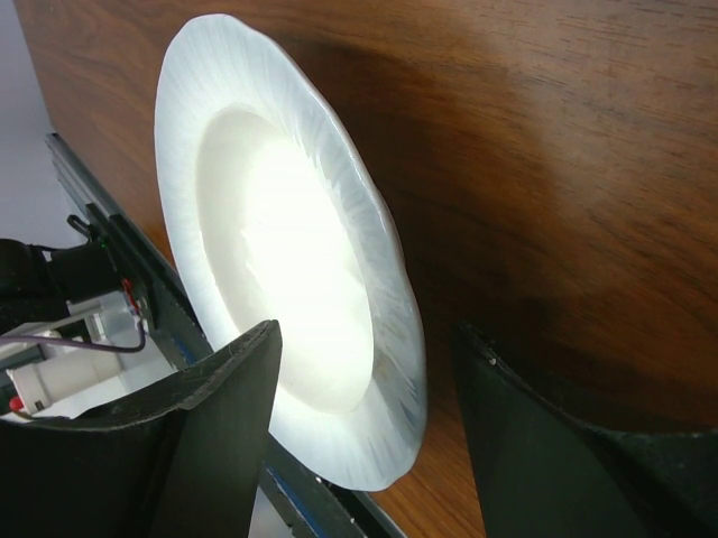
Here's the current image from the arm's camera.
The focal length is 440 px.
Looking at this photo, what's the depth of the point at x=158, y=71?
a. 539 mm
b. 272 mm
b. 272 mm
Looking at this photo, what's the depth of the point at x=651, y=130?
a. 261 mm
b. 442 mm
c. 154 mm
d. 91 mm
d. 91 mm
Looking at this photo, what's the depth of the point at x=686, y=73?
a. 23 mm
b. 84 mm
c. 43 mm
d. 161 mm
b. 84 mm
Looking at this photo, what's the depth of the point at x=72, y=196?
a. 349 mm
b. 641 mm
b. 641 mm
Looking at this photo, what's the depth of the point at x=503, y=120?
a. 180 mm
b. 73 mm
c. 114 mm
c. 114 mm
